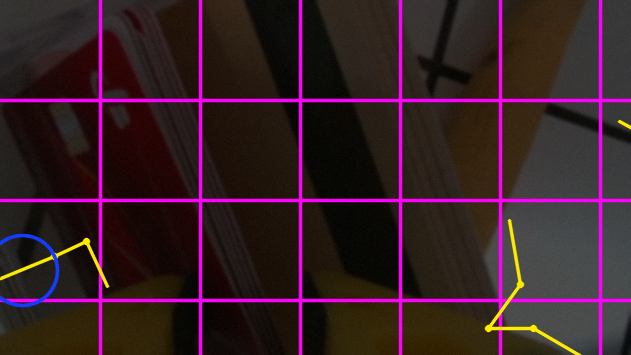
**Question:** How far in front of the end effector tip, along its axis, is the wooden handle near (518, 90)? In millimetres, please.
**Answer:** Approx. 70 millimeters

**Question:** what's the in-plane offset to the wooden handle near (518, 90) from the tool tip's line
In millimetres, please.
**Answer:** Right by 76 millimeters, up by 6 millimeters

